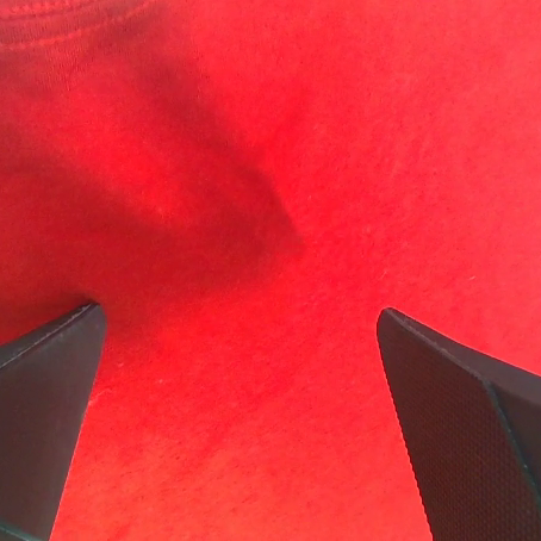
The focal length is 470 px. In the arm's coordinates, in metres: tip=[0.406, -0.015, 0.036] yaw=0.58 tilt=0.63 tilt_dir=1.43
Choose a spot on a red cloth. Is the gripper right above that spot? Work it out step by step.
Red cloth: at (248, 161)
Spot straight below the gripper: (212, 291)
Gap right in the picture ~ 0.013 m
Gap up in the picture ~ 0.045 m
Picture right, in the arm's axes = (cos(yaw), sin(yaw)) = (cos(0.58), sin(0.58)) = (0.836, 0.548)
Picture up, in the arm's axes = (-sin(yaw), cos(yaw)) = (-0.548, 0.836)
Move = gap right * picture right + gap up * picture up = 0.013 * (0.836, 0.548) + 0.045 * (-0.548, 0.836) = (-0.014, 0.045) m
Target = tip + move = (0.406, -0.015) + (-0.014, 0.045) = (0.392, 0.030) m
Length of the move = sqrt((-0.014)**2 + 0.045**2) = 0.047 m
Lined up (within 0.02 m)? 0.047 >= 0.02, so no
